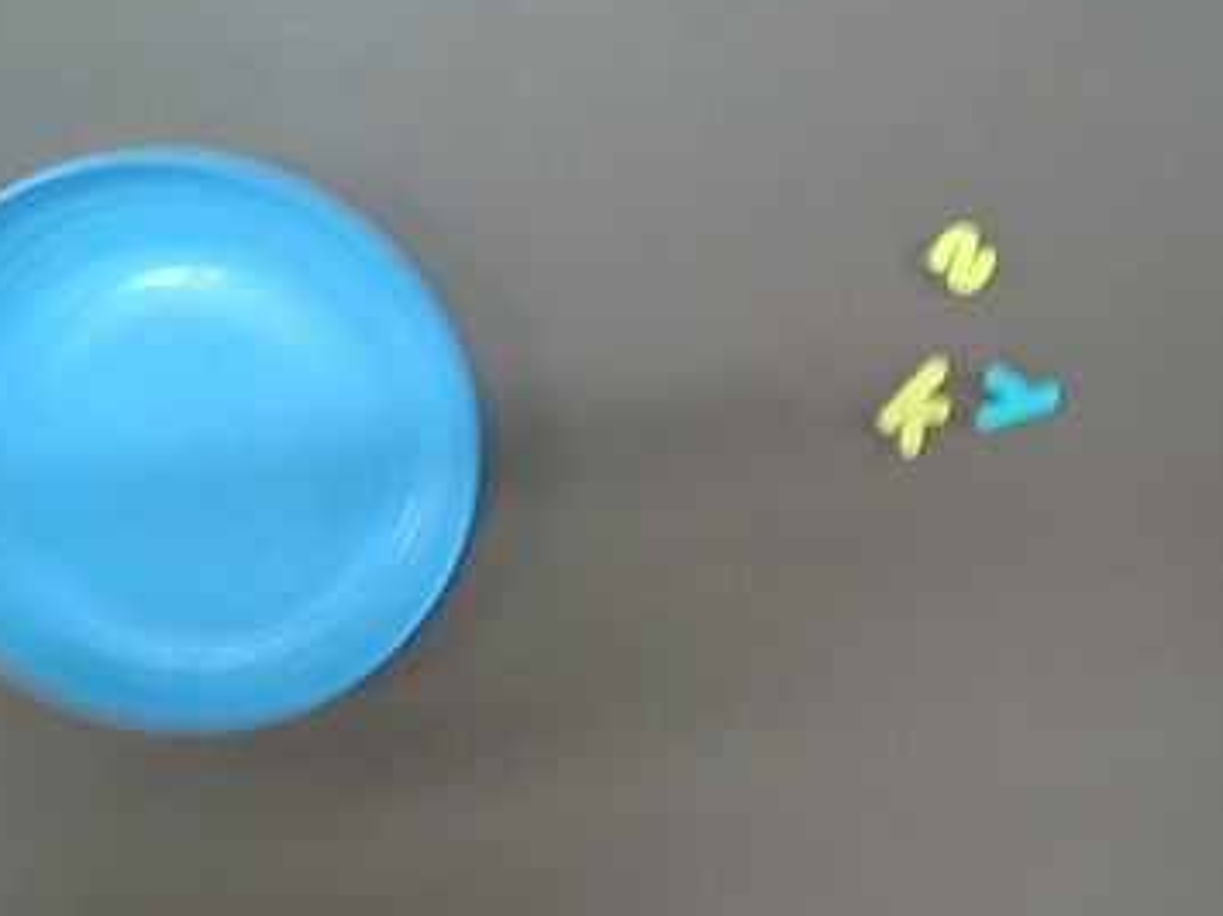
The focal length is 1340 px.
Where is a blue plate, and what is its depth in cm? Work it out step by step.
Location: (170, 414)
Edges: (170, 153), (170, 731)
Apparent span = 731 - 153 = 578 px
Real span ~ 20.1 cm
Depth = focal length * real span / apparent span = 1340 * 20.1 / 578 = 46.6 cm
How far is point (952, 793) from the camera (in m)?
0.585
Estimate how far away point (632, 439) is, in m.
0.509
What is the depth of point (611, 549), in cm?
52.1
